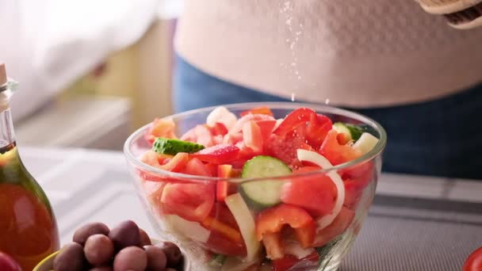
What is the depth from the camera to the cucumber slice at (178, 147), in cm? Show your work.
Edges: (153, 143), (204, 148)
Physical span across the view ≈ 4.6 cm
Span in the image = √((204 - 153)² + (148 - 143)²) = 51 px
Focal length ≈ 1070 px
Distance from the camera = focal length × physical span / span in the image = 1070 × 4.6 / 51 = 96.5 cm
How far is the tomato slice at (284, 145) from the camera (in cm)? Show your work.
Edges: (296, 127), (296, 167)
Physical span across the view ≈ 3.6 cm
Span in the image = 167 - 127 = 40 px
Distance from the camera = focal length × physical span / span in the image = 1070 × 3.6 / 40 = 96.3 cm
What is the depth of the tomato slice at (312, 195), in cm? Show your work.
Edges: (281, 195), (336, 195)
Physical span across the view ≈ 4.6 cm
Span in the image = 336 - 281 = 55 px
Distance from the camera = focal length × physical span / span in the image = 1070 × 4.6 / 55 = 89.5 cm
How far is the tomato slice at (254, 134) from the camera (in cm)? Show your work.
Edges: (251, 120), (255, 152)
Physical span across the view ≈ 2.8 cm
Span in the image = √((255 - 251)² + (152 - 120)²) = 32 px
Distance from the camera = focal length × physical span / span in the image = 1070 × 2.8 / 32 = 93.6 cm
